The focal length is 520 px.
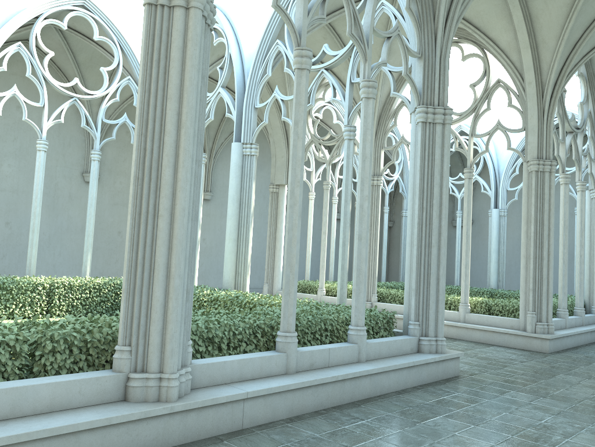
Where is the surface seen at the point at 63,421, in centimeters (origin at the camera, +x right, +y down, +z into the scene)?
(-170, 143, 374)

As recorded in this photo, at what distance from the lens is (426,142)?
786cm

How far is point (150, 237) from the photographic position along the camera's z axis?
449 centimetres

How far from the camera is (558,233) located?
900 inches

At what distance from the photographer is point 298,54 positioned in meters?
5.96

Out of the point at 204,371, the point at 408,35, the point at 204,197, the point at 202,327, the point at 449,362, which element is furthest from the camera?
the point at 204,197

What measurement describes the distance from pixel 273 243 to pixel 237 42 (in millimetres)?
7023

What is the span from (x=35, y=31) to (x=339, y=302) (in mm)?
9336

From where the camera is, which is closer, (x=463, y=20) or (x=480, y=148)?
(x=463, y=20)

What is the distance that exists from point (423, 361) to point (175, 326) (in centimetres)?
394

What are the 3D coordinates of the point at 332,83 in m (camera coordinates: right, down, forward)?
(0.64, -2.60, 9.59)

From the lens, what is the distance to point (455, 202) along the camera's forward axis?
26.2 m

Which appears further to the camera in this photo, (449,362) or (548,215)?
(548,215)

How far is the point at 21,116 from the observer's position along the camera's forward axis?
1554cm

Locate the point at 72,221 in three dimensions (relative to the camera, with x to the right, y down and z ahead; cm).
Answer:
(-723, -7, 1659)

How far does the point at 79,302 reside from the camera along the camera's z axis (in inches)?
454

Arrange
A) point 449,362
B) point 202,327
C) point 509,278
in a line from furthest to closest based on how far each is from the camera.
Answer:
1. point 509,278
2. point 449,362
3. point 202,327

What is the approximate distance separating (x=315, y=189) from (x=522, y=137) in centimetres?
936

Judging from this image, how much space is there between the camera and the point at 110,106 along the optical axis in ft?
55.8

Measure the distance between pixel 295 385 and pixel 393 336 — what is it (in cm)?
297

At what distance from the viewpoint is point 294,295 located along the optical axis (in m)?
5.80

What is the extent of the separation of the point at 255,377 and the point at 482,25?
9.68 m
